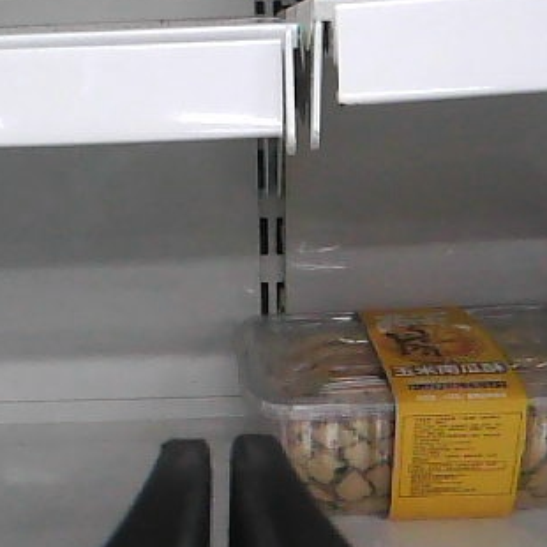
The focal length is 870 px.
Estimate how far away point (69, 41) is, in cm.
26.1
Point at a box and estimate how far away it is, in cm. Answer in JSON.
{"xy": [311, 373], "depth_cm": 53.7}
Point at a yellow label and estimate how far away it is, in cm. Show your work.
Location: (456, 383)
Opposite edges: (398, 418), (527, 400)
Span in pixels = sqrt((527 - 398)^2 + (418 - 400)^2) = 130 px
Real span: about 7.2 cm
Depth = focal length * real span / span in pixels = 870 * 7.2 / 130 = 48.2 cm
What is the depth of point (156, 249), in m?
0.64
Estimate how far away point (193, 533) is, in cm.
8.9
